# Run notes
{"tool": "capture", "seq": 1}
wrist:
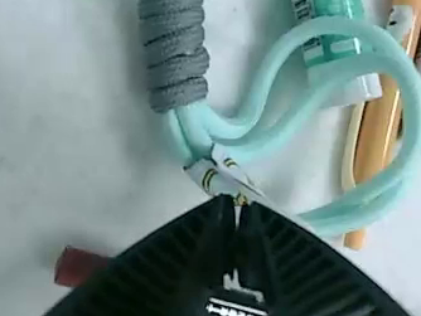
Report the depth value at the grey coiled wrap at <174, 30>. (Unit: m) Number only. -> 0.127
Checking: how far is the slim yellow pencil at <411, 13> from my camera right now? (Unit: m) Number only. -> 0.166
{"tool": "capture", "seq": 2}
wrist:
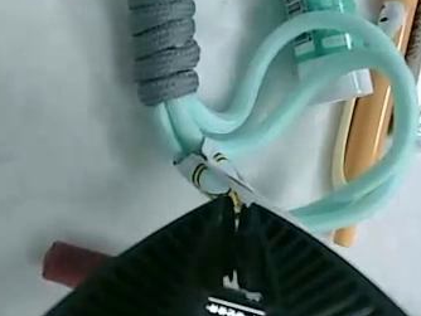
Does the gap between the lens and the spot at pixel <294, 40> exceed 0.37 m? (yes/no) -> No.
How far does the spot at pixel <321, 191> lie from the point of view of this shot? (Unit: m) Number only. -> 0.165
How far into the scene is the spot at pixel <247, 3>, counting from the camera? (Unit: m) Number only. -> 0.159
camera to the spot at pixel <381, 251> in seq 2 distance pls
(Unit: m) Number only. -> 0.174
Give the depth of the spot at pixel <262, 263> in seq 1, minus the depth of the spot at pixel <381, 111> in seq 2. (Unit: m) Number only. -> -0.051
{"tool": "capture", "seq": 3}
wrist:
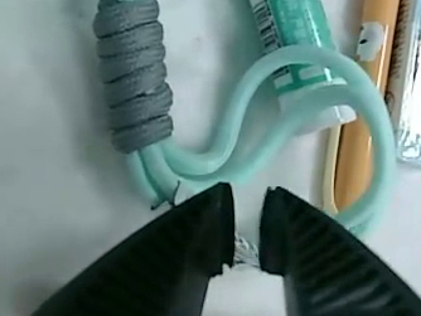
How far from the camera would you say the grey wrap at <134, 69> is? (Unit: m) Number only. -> 0.128
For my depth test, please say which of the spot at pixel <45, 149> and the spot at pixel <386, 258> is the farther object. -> spot at pixel <386, 258>
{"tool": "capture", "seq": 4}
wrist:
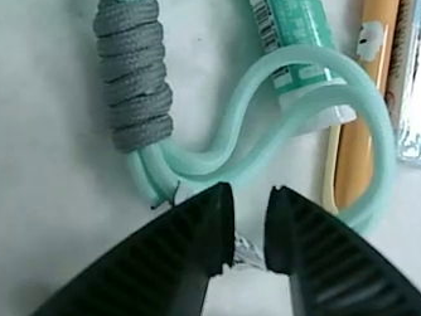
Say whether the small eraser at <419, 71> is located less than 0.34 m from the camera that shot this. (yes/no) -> Yes.
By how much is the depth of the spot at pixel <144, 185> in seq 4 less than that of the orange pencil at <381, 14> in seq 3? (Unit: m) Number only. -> 0.036
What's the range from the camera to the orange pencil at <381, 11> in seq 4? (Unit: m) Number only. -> 0.169
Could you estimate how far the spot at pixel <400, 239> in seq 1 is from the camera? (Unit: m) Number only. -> 0.175
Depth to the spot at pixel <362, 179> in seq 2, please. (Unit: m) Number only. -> 0.149
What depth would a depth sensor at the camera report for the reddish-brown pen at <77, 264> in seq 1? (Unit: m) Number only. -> 0.133
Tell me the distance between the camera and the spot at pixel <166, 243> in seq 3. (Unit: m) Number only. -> 0.113
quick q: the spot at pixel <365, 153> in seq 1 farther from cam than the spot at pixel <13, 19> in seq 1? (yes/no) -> Yes.
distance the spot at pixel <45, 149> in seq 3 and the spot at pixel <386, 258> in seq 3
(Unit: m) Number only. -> 0.103
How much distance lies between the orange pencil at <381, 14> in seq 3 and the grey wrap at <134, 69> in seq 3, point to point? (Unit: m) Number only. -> 0.084
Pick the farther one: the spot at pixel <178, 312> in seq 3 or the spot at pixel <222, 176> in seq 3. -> spot at pixel <222, 176> in seq 3
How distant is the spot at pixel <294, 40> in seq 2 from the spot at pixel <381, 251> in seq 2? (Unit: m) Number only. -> 0.071
